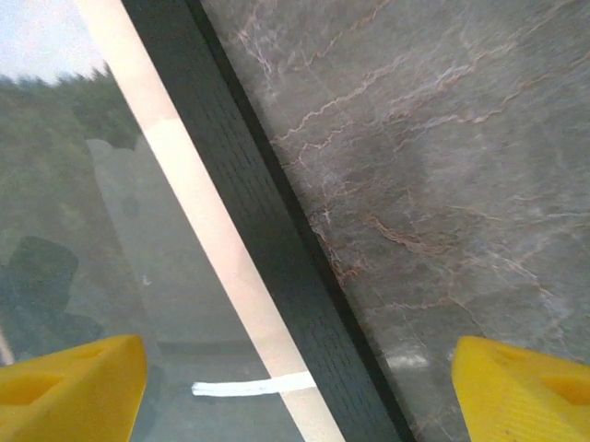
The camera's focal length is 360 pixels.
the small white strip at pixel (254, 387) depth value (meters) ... 0.16
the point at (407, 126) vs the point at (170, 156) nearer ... point at (407, 126)
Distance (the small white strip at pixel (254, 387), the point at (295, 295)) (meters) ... 0.05
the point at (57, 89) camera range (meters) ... 0.15
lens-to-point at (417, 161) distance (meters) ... 0.12
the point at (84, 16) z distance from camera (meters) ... 0.14
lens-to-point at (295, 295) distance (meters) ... 0.14
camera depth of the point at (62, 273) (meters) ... 0.17
